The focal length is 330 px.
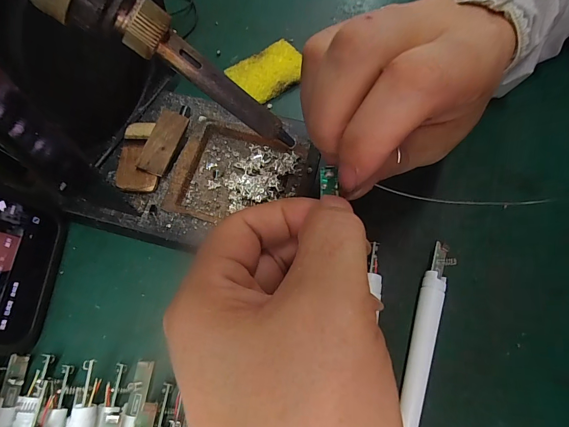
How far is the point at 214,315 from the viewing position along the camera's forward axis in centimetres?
9.1

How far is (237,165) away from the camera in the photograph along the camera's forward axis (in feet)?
0.688

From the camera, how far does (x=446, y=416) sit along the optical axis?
0.546 feet

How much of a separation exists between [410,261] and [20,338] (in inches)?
8.34

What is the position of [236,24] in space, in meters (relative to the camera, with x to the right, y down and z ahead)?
(-0.040, -0.153, 0.264)

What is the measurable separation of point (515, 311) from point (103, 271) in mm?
230

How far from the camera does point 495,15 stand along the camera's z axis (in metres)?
0.194

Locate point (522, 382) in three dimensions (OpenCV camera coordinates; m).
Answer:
(0.119, 0.085, 0.175)

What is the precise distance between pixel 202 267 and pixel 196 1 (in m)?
0.257

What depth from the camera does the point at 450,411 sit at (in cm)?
16.7

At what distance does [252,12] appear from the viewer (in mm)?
270

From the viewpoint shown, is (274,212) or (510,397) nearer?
(274,212)

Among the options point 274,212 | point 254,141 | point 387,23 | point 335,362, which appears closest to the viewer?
point 335,362

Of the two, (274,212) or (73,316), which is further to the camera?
(73,316)

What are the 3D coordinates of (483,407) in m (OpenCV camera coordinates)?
(0.097, 0.095, 0.170)

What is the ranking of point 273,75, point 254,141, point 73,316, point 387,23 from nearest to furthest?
1. point 387,23
2. point 73,316
3. point 254,141
4. point 273,75

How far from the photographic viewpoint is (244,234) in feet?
0.403

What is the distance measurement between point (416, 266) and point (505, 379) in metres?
0.068

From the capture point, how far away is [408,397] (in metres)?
0.166

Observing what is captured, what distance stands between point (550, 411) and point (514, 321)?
0.138 ft

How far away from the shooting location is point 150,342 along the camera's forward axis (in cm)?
16.9

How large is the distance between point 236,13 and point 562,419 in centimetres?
33.2

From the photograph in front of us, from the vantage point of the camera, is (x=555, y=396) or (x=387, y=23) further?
(x=555, y=396)
